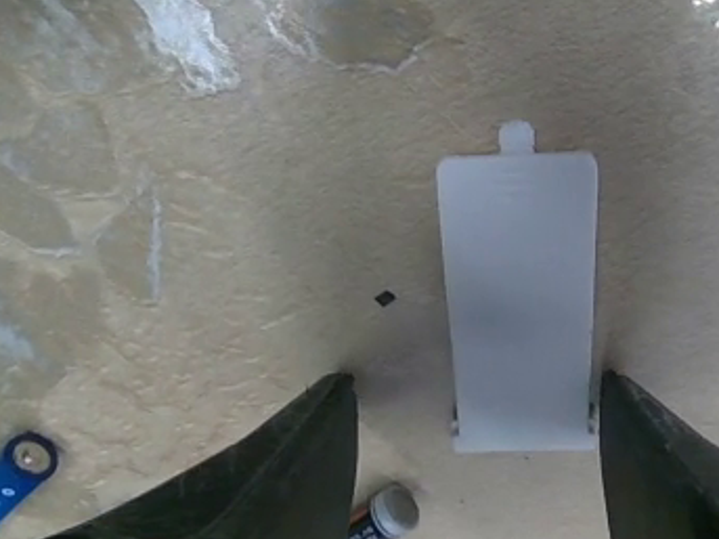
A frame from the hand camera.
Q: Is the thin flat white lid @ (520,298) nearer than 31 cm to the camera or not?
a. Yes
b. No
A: a. Yes
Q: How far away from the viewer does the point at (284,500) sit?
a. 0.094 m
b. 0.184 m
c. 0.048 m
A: a. 0.094 m
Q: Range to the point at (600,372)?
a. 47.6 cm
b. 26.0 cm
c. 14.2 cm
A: c. 14.2 cm
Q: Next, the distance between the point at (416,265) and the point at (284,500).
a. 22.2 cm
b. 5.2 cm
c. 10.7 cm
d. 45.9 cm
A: b. 5.2 cm
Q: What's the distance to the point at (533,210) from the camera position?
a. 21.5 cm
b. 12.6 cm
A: b. 12.6 cm
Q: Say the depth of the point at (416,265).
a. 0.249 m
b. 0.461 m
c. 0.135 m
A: c. 0.135 m
